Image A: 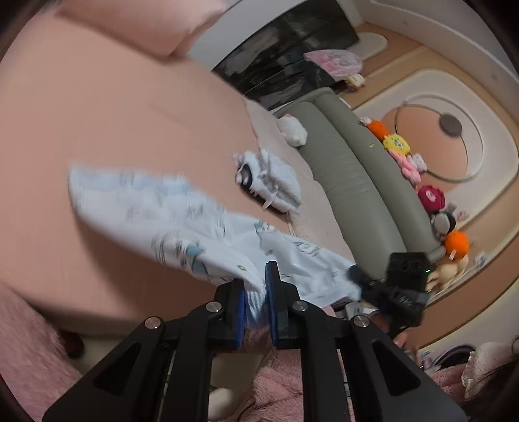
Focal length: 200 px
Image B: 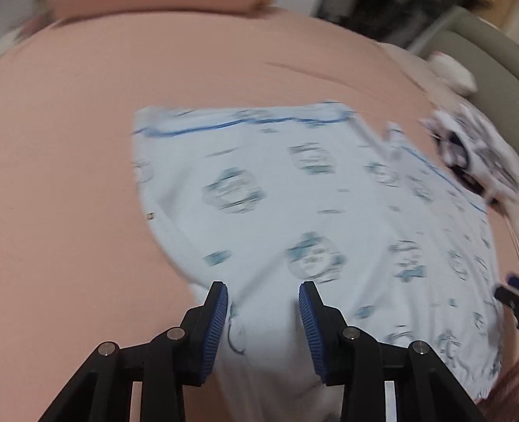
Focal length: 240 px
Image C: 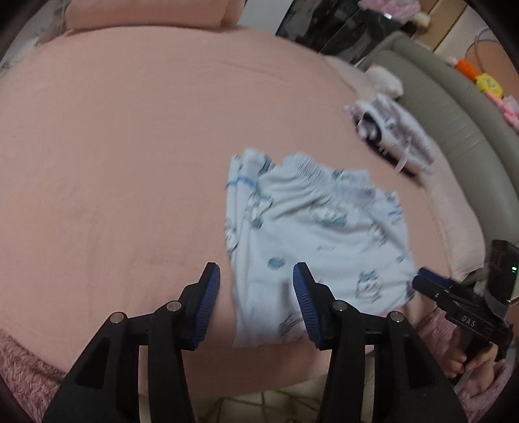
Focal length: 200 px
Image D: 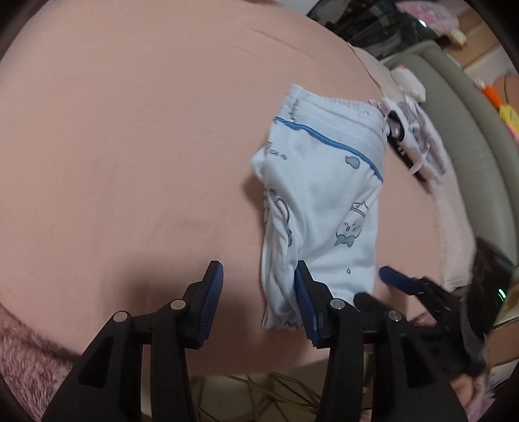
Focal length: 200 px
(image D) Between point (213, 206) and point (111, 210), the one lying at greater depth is point (213, 206).
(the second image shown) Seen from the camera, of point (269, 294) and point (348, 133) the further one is point (348, 133).
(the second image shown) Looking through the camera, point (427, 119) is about 39.3 cm away.
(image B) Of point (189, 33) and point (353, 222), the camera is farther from point (189, 33).
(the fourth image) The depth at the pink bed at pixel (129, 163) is 11.5 cm.
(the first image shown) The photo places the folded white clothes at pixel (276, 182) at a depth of 58.3 cm.
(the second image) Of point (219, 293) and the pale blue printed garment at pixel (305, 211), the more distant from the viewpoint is the pale blue printed garment at pixel (305, 211).
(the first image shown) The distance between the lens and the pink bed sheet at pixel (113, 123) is 29.5 cm.
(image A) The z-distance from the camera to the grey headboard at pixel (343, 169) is 108.5 cm.
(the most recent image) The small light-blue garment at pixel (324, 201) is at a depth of 11.0 cm.
